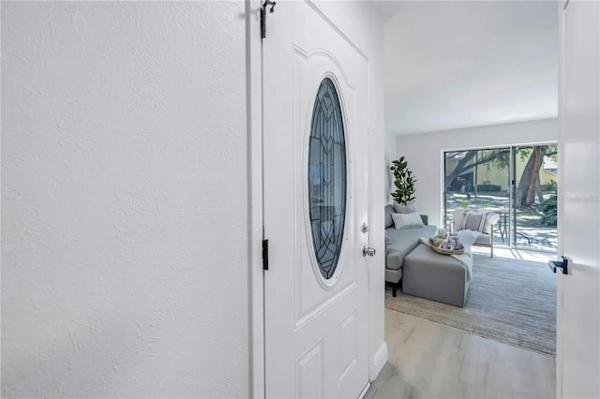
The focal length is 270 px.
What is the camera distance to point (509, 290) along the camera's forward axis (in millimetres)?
3273

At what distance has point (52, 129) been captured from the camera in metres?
0.47

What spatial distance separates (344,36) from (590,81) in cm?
99

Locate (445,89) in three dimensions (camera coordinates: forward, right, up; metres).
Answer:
(3.38, 1.84, 1.39)

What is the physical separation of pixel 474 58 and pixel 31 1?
3174 mm

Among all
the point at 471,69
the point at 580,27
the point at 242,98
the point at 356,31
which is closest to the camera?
the point at 242,98

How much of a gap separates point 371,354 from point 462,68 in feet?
9.44

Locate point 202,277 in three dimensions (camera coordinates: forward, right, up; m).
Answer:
(0.73, -0.27, -0.21)

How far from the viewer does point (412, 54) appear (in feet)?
8.18

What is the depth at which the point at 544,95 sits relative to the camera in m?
3.54

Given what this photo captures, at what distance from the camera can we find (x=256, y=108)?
873 mm

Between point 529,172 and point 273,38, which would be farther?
point 529,172

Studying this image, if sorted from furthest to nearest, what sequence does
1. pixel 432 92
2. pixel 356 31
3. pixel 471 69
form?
pixel 432 92 > pixel 471 69 > pixel 356 31

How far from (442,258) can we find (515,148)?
3.79 m

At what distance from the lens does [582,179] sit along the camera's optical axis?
1.00 meters

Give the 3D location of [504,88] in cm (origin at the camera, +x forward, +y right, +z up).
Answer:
(334, 256, 139)

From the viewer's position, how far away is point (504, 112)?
442cm

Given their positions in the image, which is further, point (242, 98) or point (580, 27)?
point (580, 27)

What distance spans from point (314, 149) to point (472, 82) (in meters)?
3.01

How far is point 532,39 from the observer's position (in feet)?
7.30

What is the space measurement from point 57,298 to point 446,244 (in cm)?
350

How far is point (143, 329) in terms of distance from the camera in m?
0.61
